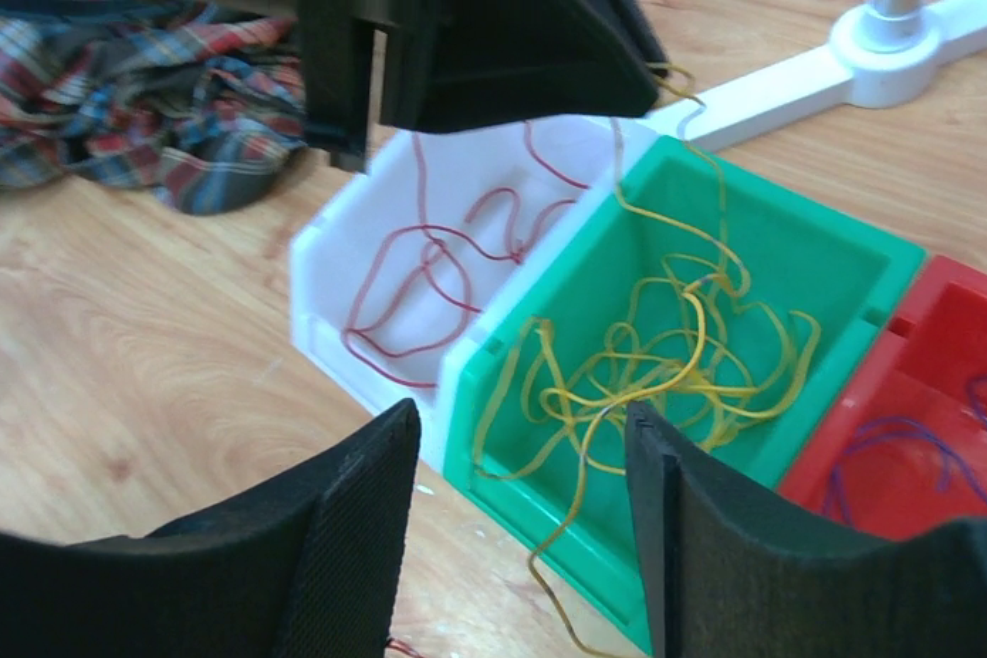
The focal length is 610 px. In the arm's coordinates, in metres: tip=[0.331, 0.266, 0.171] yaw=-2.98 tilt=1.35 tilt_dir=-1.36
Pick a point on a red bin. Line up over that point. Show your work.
Red bin: at (932, 354)
Spot straight below the gripper: (608, 528)
Error right in the image ≈ 0.143 m
Error up in the image ≈ 0.060 m
Image right, in the arm's axes = (cos(yaw), sin(yaw)) = (cos(-2.98), sin(-2.98)) = (-0.987, -0.161)
Image up, in the arm's axes = (-sin(yaw), cos(yaw)) = (0.161, -0.987)
Move = error right × image right + error up × image up = 0.143 × (-0.987, -0.161) + 0.060 × (0.161, -0.987) = (-0.131, -0.082) m
New position = tip + move = (0.331, 0.266) + (-0.131, -0.082) = (0.200, 0.184) m
Distance to move = √((-0.131)² + (-0.082)²) = 0.155 m
Lined up before moving (within 0.02 m)? 0.155 ≥ 0.02, so no
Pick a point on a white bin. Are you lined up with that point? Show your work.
White bin: at (324, 269)
Spot straight below the gripper: (608, 528)
Error right in the image ≈ -0.130 m
Error up in the image ≈ 0.121 m
Image right, in the arm's axes = (cos(yaw), sin(yaw)) = (cos(-2.98), sin(-2.98)) = (-0.987, -0.161)
Image up, in the arm's axes = (-sin(yaw), cos(yaw)) = (0.161, -0.987)
Move = error right × image right + error up × image up = -0.130 × (-0.987, -0.161) + 0.121 × (0.161, -0.987) = (0.148, -0.098) m
New position = tip + move = (0.331, 0.266) + (0.148, -0.098) = (0.479, 0.168) m
Distance to move = √(0.148² + (-0.098)²) = 0.178 m
Lined up (within 0.02 m)? 0.178 ≥ 0.02, so no
